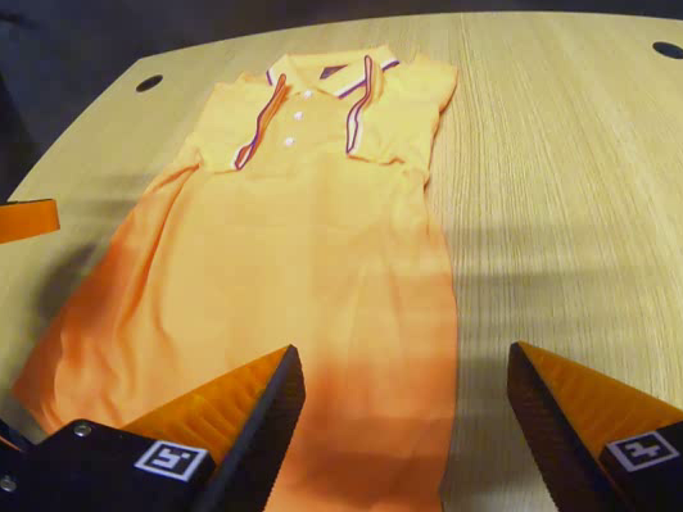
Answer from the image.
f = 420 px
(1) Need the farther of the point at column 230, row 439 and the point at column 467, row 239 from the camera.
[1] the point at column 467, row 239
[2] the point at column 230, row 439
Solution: [1]
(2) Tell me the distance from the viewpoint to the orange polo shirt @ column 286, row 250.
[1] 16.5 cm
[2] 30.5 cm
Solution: [2]
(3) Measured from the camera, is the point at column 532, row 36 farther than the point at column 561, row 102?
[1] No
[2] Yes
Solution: [2]
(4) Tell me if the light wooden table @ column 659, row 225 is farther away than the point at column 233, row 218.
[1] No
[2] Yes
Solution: [1]
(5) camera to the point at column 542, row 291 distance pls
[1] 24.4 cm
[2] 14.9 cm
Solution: [1]
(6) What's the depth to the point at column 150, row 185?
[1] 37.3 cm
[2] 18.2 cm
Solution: [1]
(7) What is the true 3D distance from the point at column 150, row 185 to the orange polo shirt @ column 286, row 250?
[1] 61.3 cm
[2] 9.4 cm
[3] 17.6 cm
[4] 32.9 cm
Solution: [3]
